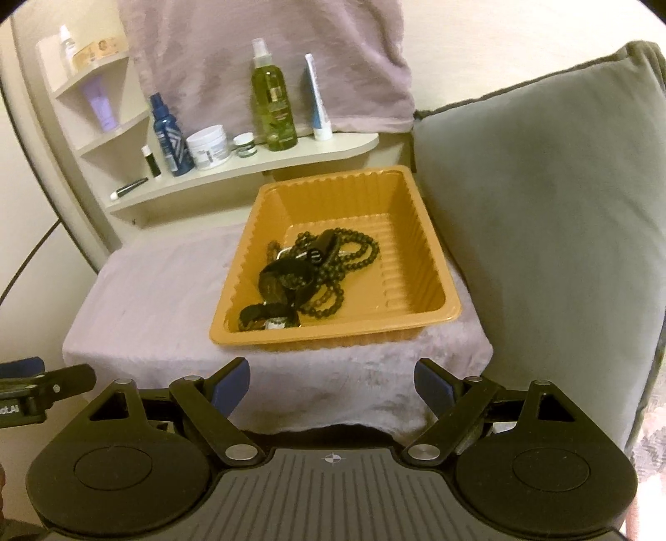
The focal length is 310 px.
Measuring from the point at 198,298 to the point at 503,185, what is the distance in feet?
1.247

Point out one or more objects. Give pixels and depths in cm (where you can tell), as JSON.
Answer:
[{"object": "orange tray", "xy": [433, 266], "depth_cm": 27.3}, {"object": "bead necklace", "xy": [333, 266]}]

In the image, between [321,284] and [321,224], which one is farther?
[321,224]

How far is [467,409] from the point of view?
0.235ft

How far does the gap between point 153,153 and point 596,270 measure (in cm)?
66.2

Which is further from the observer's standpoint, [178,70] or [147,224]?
[147,224]

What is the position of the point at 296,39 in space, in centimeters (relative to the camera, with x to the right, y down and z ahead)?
(-5.2, -35.5, 34.0)

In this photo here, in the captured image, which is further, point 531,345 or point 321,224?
point 321,224

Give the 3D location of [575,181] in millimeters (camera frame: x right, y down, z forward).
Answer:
(194, -85, 183)

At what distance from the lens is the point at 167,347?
0.337 m

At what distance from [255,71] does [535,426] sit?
18.70 inches

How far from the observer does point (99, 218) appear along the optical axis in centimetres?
58.1

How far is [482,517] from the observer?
0.118 feet

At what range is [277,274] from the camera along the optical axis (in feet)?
1.070

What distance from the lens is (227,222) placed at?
0.510 metres

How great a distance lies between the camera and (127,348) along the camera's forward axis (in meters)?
0.345

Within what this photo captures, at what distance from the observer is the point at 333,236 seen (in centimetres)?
39.2

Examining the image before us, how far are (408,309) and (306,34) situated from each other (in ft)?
1.314
